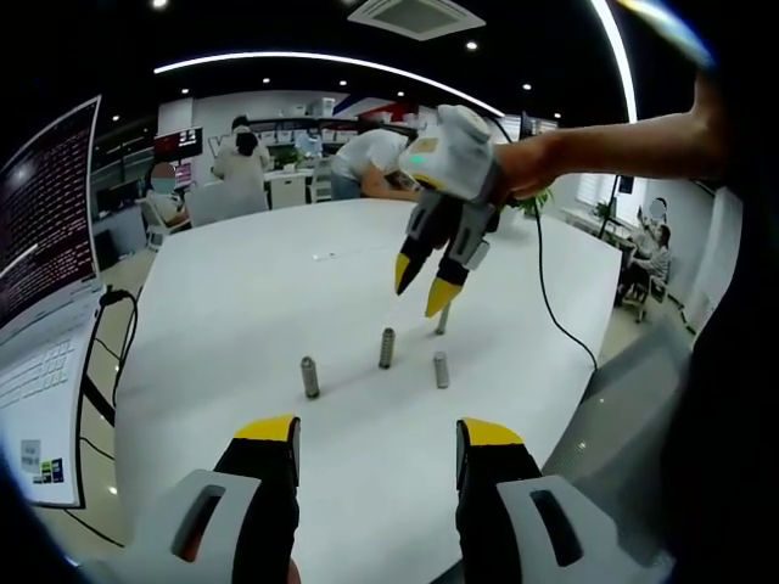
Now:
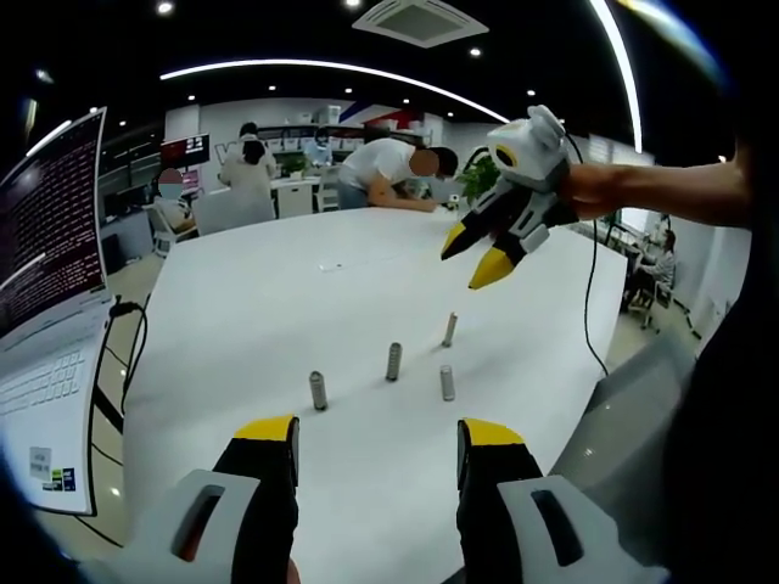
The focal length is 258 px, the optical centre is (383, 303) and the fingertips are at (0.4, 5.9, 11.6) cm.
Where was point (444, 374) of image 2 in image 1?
[438, 361]
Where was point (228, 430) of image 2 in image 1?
[221, 421]
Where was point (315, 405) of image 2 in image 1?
[307, 392]
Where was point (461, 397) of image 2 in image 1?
[455, 384]
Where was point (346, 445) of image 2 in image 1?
[340, 434]
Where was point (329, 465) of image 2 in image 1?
[325, 455]
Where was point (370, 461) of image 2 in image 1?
[365, 450]
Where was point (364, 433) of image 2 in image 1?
[358, 421]
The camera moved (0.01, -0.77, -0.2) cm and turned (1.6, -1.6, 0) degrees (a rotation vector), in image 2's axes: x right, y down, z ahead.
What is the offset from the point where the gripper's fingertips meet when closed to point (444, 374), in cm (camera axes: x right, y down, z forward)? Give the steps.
Same point in image 1: (438, 361)
Lens distortion: small
Corrected for the turn = (438, 361) rotated by (-1.6, 1.6, 0) degrees = (446, 369)
Disparity in y = 369 − 374 = -5 px, too small to triangulate
Depth by eye ≈ 32.6 cm
Right of the camera ≈ 8.1 cm
Down from the camera ≈ 9.3 cm
From the fingertips = (right, down, depth) − fingertips = (8.1, 9.3, 32.6) − (0.4, 5.9, 11.6) = (7.7, 3.4, 21.0) cm
If I closed now, would that point be between the fingertips? no
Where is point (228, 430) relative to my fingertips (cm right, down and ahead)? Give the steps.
Same point in image 1: (221, 421)
Lens distortion: too large to triangulate
Depth by eye ≈ 23.0 cm
Right of the camera ≈ -17.8 cm
Down from the camera ≈ 14.5 cm
From the fingertips = (right, down, depth) − fingertips = (-17.8, 14.5, 23.0) − (0.4, 5.9, 11.6) = (-18.2, 8.6, 11.4) cm
If I closed now, would that point be between the fingertips? no
